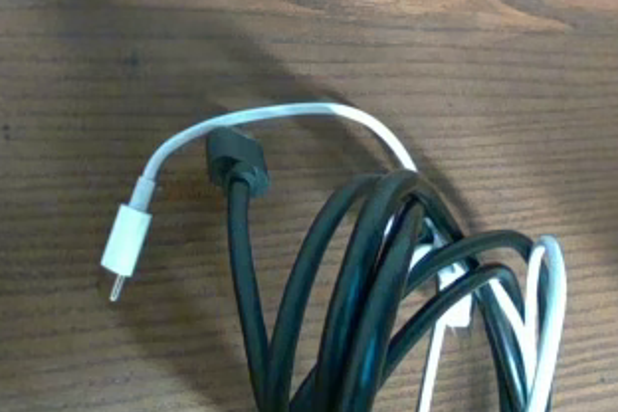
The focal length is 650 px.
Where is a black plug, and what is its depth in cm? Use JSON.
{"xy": [234, 151], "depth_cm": 17.1}
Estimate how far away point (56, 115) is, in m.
0.17
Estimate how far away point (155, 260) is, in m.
0.17
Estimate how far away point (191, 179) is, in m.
0.18
